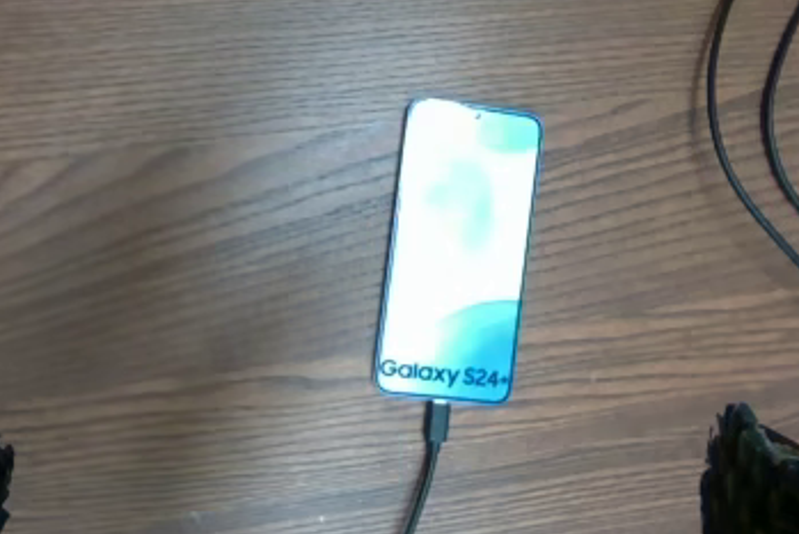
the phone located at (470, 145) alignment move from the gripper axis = 6 centimeters to the right, 8 centimeters down.
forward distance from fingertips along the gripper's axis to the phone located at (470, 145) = 30 centimeters.
